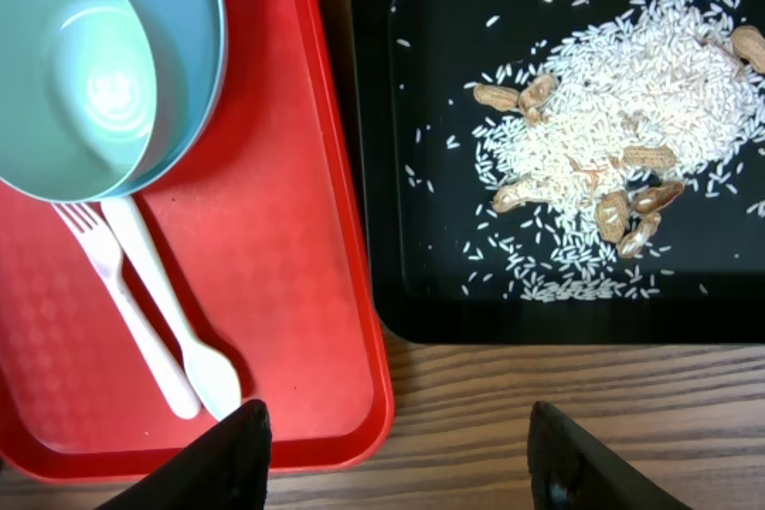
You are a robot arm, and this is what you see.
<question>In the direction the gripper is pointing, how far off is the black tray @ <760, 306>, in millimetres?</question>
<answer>132</answer>
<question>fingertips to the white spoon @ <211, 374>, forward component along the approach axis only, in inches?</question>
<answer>6</answer>
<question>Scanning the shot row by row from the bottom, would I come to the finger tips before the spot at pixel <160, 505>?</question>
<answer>no</answer>
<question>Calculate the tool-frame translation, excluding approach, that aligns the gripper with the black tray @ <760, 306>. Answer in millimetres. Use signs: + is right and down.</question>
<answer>(186, 51)</answer>
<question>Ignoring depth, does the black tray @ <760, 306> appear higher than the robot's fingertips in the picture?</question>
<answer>yes</answer>
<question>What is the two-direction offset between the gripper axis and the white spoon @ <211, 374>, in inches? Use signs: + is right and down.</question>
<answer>(-5, 5)</answer>
